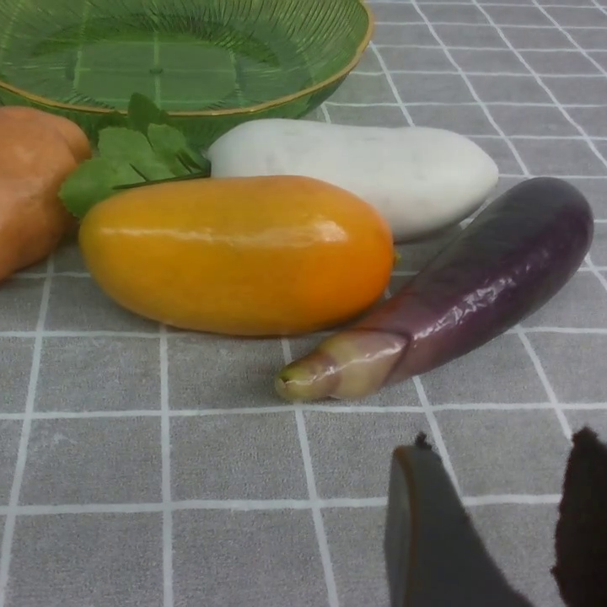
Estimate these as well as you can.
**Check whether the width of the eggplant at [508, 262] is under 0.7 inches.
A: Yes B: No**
B

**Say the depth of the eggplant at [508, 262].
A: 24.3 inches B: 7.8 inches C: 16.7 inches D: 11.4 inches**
D

